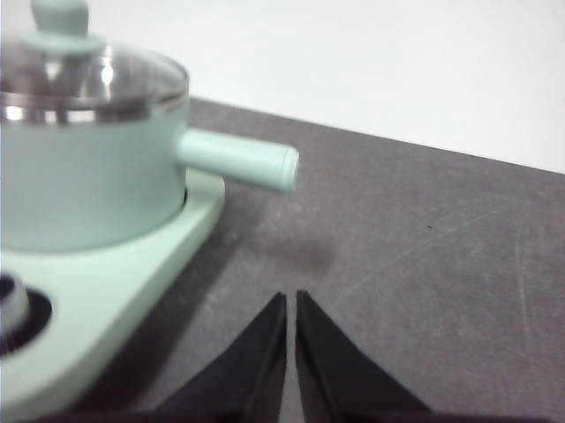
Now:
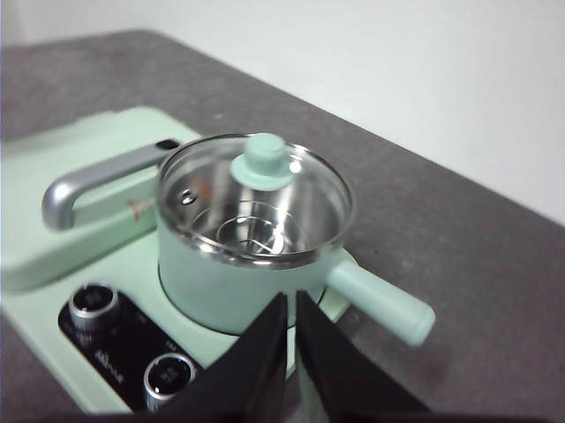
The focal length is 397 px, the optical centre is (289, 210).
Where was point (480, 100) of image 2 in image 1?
[297, 44]
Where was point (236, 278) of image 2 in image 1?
[53, 149]
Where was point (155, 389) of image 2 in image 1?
out of view
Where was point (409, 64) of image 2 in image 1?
[224, 24]
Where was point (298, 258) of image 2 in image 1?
[130, 113]
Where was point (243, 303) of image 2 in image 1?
[76, 192]
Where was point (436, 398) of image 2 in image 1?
[332, 275]
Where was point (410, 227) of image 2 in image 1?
hidden
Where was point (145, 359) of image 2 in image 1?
out of view
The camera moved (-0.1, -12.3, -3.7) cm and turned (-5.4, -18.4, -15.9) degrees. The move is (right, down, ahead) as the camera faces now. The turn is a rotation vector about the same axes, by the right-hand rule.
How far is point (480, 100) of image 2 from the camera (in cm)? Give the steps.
Same point in image 1: (297, 44)
Lens distortion: small
Corrected for the turn = (297, 44) rotated by (5.4, 18.4, 15.9) degrees = (491, 11)
Parallax in y = 11 - 100 = -89 px
Pixels from centre = 11 - 210 = -199 px
Depth = (focal length × move down - pixels from centre × move ahead) / parallax = (397 × (-12.3) - (-199) × (-3.7)) / (-89) = (-4883.1 - 736.3) / (-89) = -5619.4 / (-89) = 63.1 cm
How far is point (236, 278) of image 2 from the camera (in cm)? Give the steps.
Same point in image 1: (53, 149)
Lens distortion: small
Corrected for the turn = (53, 149) rotated by (5.4, 18.4, 15.9) degrees = (225, 79)
Parallax in y = 79 - 278 = -199 px
Pixels from centre = 79 - 210 = -131 px
Depth = (focal length × move down - pixels from centre × move ahead) / parallax = (397 × (-12.3) - (-131) × (-3.7)) / (-199) = (-4883.1 - 484.7) / (-199) = -5367.8 / (-199) = 27.0 cm
